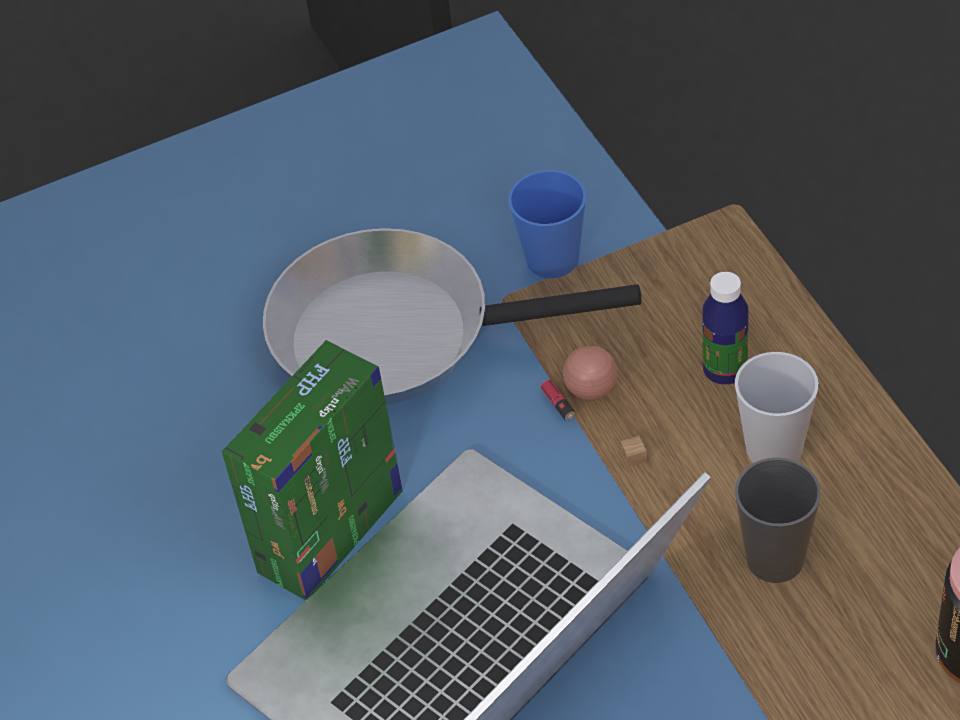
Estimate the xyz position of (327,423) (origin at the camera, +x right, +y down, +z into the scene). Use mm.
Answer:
(-142, 59, 1974)

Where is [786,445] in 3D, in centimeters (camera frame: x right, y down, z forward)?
(30.4, 8.5, 210.1)

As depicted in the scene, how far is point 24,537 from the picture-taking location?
85.44 inches

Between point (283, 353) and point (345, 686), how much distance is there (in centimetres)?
41.6

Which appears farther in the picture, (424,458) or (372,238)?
(372,238)

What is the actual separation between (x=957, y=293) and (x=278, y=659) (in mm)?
1742

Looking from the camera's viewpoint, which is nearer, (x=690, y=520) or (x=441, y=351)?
(x=690, y=520)

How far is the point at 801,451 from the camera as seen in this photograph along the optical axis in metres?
2.14

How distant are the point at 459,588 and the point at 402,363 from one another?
12.03 inches

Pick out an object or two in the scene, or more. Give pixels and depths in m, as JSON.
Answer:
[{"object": "cup", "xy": [778, 395], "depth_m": 2.141}, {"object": "box", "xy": [314, 469], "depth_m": 1.989}]

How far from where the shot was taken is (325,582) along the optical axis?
2.09 meters

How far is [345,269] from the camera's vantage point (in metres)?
2.35

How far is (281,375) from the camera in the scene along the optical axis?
2.28 m

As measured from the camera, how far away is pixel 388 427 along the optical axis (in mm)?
2081

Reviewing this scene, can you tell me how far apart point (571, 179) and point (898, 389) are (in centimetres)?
118.2

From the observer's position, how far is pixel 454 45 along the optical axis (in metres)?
2.60

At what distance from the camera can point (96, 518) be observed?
7.145ft

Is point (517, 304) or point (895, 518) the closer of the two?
point (895, 518)
